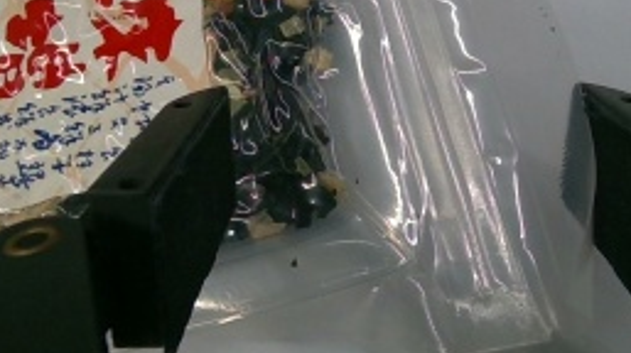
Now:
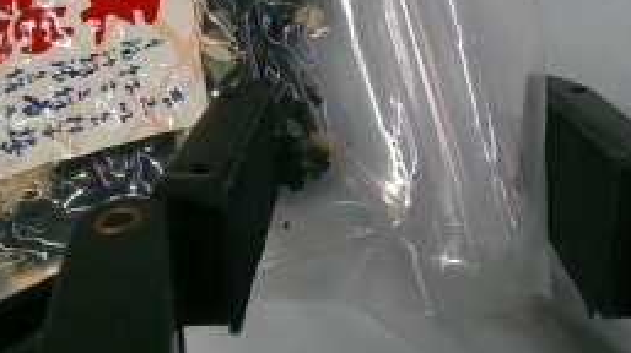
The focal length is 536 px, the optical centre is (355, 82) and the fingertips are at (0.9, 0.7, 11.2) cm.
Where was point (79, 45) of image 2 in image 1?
[91, 81]
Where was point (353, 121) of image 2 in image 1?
[361, 160]
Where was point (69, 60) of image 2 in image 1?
[81, 95]
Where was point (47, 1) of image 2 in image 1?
[61, 37]
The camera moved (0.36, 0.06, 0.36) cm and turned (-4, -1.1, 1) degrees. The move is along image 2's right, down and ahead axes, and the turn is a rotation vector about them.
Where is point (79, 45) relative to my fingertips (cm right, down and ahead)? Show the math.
Match in image 1: (91, 81)
Lens distortion: small
With the camera's turn undone = (91, 81) rotated by (4, 1.1, -1) degrees = (103, 48)
Parallax in x = 103 - 79 = 24 px
Pixels from centre = 103 - 355 = -252 px
Depth = (focal length × move right - pixels from centre × move ahead) / parallax = (536 × 0.36 - (-252) × 0.36) / 24 = (192.96 - (-90.72)) / 24 = 283.68 / 24 = 11.8 cm
Right of the camera = (x - centre x) × depth / focal length = (79 - 355) × 11.8 / 536 = -6.1 cm
Down from the camera = (y - centre y) × depth / focal length = (45 - 82) × 11.8 / 536 = -0.8 cm
Offset = (right, down, depth) - fingertips = (-6.1, -0.8, 11.8) - (0.9, 0.7, 11.2) = (-7.0, -1.5, 0.6) cm
Between the fingers? no
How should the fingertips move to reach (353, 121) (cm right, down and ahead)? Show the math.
Match in image 1: (361, 160)
Lens distortion: small
With the camera's turn undone = (361, 160) rotated by (4, 1.1, -1) degrees = (372, 122)
Parallax in x = 372 - 353 = 19 px
Pixels from centre = 372 - 355 = 17 px
Depth = (focal length × move right - pixels from centre × move ahead) / parallax = (536 × 0.36 - 17 × 0.36) / 19 = (192.96 - 6.12) / 19 = 186.84 / 19 = 9.8 cm
Right of the camera = (x - centre x) × depth / focal length = (353 - 355) × 9.8 / 536 = 0.0 cm
Down from the camera = (y - centre y) × depth / focal length = (121 - 82) × 9.8 / 536 = 0.7 cm
Offset = (right, down, depth) - fingertips = (0.0, 0.7, 9.8) - (0.9, 0.7, 11.2) = (-0.9, 0.0, -1.4) cm
Between the fingers? yes
